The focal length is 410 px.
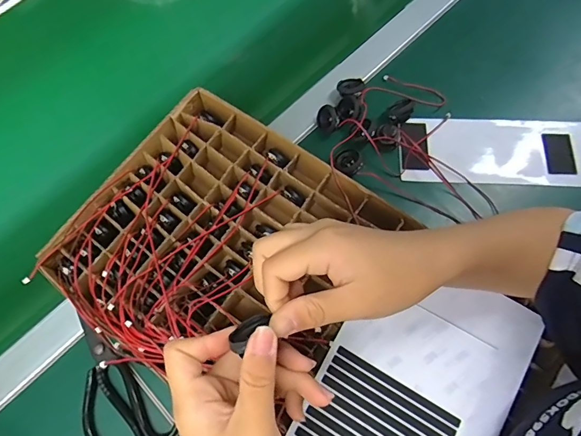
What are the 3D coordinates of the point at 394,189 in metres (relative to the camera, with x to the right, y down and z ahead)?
(0.114, -0.032, 0.457)

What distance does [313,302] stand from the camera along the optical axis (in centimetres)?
23.0

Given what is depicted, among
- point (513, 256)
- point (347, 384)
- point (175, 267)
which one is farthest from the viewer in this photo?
point (175, 267)

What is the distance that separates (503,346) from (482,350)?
1.9 centimetres

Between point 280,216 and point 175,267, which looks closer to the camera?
point 175,267

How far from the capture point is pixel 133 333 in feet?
1.182

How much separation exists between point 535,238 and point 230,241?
0.271 m

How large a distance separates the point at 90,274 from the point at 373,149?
12.51 inches

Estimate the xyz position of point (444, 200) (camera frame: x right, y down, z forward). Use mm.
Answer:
(169, -19, 459)

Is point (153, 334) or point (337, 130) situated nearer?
point (153, 334)

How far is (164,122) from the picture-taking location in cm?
44.2

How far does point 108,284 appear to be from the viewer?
0.394 meters

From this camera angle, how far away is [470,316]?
1.204ft

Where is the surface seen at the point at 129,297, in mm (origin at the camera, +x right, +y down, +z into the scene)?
(-148, 73, 376)

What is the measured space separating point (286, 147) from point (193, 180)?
11.1 centimetres

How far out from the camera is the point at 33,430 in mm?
396

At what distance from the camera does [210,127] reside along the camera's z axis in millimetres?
445

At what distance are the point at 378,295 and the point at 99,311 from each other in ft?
0.870

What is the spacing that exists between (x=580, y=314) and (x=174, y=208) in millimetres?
365

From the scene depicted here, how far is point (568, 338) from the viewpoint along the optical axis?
34.2 cm

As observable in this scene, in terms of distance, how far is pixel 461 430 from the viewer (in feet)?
1.110

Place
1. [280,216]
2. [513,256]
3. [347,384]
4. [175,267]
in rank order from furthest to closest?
1. [280,216]
2. [175,267]
3. [347,384]
4. [513,256]
